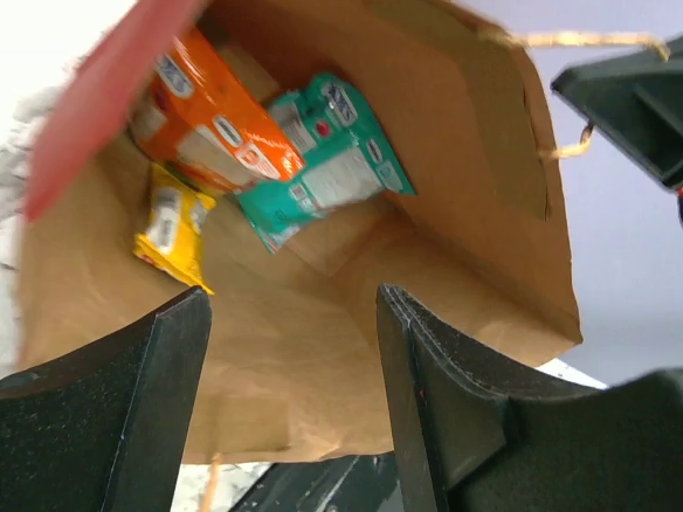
> If someone who confuses left with right were asked to point at the object on the right here, which would they point at, the orange packet at (211, 119) or the teal packet at (321, 168)?
the orange packet
> Sliding the camera sideways to centre the small yellow packet at (176, 226), which way should it move, left or right?
left
> In this photo, which way should my eyes move to go from the teal packet at (321, 168) to the small yellow packet at (176, 226), left or right?
left
> To drag a selection box from the center of the small yellow packet at (176, 226) to the center of the orange packet at (211, 119) in top-origin pixel coordinates, would the y displacement be negative or positive?
negative
> If the robot turns its camera a little to the right, does the orange packet at (211, 119) move toward the middle of the view?
no
